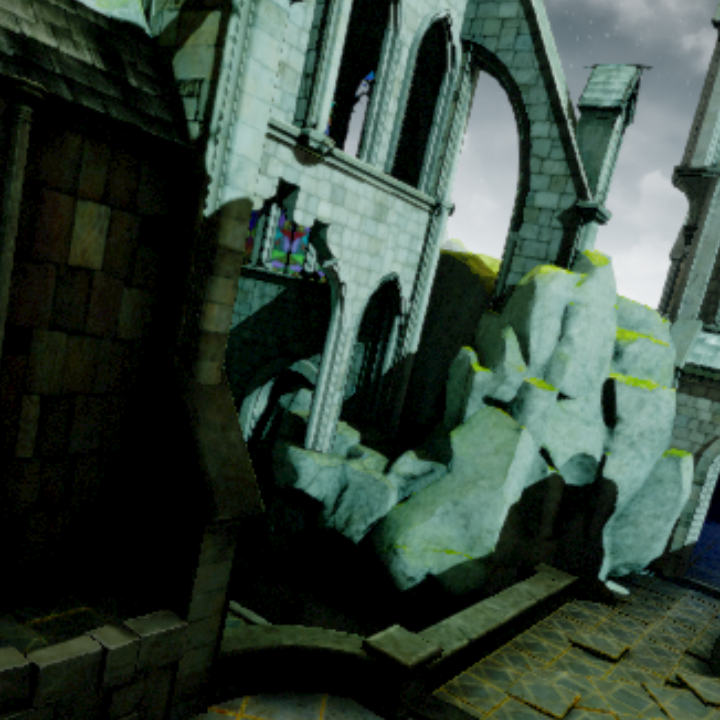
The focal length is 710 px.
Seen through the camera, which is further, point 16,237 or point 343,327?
point 343,327

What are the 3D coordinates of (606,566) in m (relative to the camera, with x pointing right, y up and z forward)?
(6.72, -5.68, 18.60)

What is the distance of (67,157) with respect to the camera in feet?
26.3

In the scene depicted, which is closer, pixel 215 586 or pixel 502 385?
pixel 215 586

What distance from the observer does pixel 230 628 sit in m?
10.4

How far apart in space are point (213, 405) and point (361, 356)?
509 inches

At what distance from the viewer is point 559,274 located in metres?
17.1

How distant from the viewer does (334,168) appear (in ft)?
56.4

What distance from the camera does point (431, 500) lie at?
55.6 feet

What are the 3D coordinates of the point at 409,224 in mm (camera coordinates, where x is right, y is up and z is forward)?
(1392, 3648, 20130)

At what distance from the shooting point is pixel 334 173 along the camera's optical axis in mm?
17226

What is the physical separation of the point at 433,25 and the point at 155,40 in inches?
532

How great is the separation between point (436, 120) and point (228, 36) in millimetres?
12814

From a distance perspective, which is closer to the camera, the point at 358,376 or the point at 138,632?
the point at 138,632

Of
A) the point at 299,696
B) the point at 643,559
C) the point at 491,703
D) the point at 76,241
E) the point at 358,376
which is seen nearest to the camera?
the point at 76,241

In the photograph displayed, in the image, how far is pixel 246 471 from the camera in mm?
9173

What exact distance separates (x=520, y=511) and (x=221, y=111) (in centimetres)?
1183

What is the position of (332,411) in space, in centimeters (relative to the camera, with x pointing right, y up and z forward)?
(-74, -150, 1921)

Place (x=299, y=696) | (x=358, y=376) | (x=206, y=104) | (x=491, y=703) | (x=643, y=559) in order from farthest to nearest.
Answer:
(x=358, y=376) → (x=643, y=559) → (x=491, y=703) → (x=299, y=696) → (x=206, y=104)

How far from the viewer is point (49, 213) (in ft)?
26.2

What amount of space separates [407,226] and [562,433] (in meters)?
7.15

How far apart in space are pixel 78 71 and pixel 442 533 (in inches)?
478

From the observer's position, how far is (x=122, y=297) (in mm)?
8899
